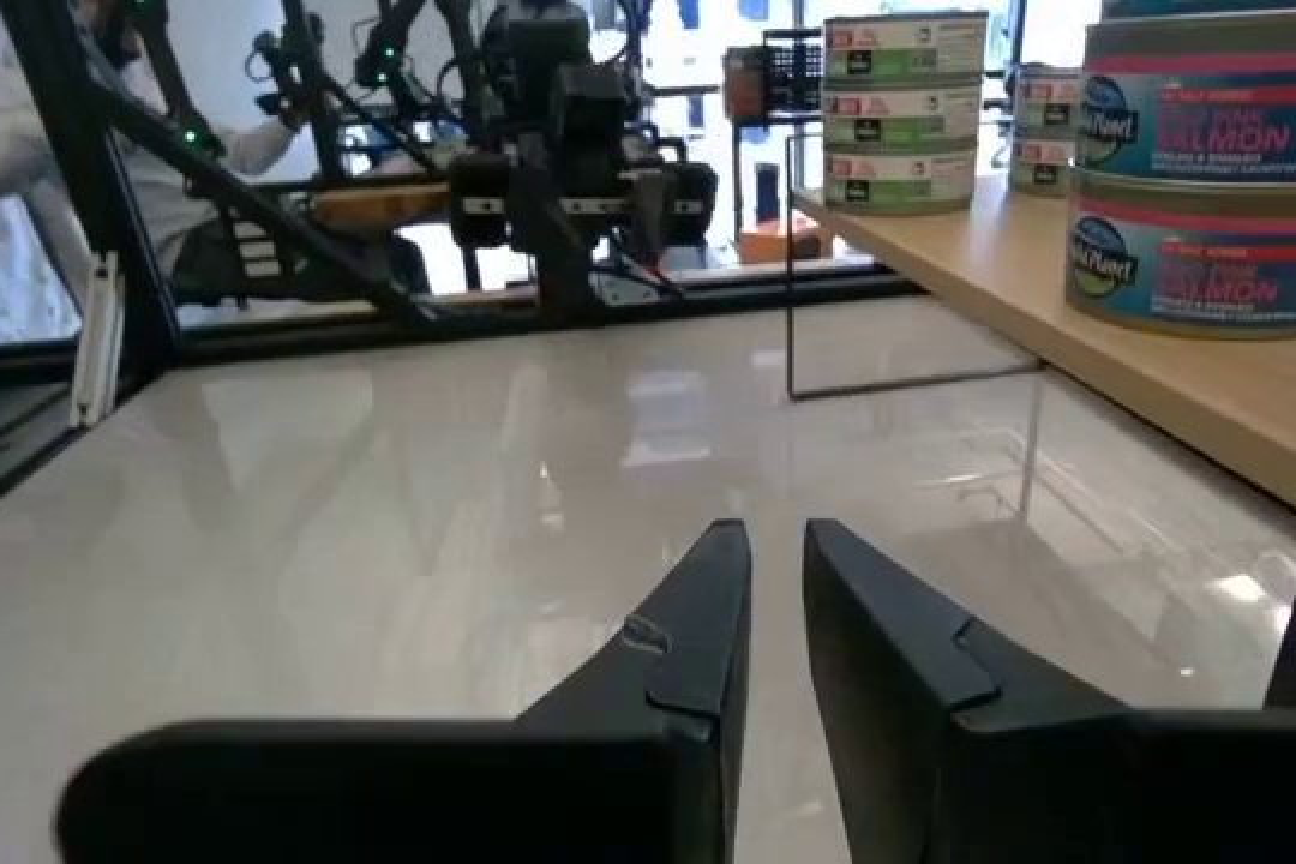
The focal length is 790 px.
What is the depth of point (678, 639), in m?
0.070
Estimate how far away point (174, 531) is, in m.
0.438
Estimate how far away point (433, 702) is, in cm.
31.2
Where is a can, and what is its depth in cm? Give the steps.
Location: (1203, 260)
Opposite edges: (1227, 337), (1230, 186)
Span in pixels = √((1230 − 1227)² + (337 − 186)²) = 151 px
Actual span ≈ 4.2 cm
Depth = focal length × actual span ÷ span in pixels = 790 × 4.2 ÷ 151 = 22.0 cm
